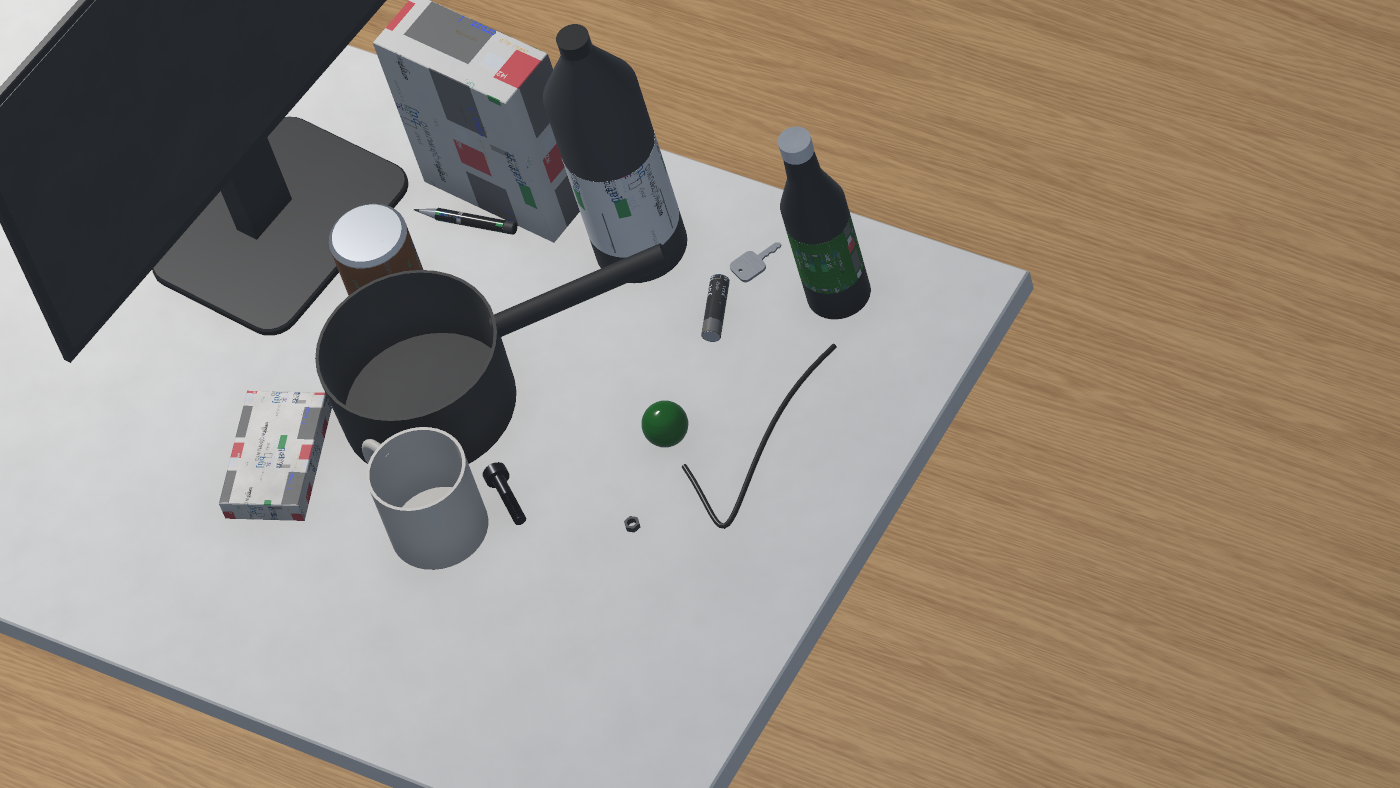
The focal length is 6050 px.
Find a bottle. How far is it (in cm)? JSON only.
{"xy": [821, 232], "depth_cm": 545.2}
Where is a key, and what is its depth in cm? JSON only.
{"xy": [752, 263], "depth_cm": 560.9}
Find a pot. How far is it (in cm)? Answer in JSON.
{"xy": [439, 352], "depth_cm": 561.8}
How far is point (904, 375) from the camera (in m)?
5.50
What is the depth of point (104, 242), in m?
5.51
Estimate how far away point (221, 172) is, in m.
5.62
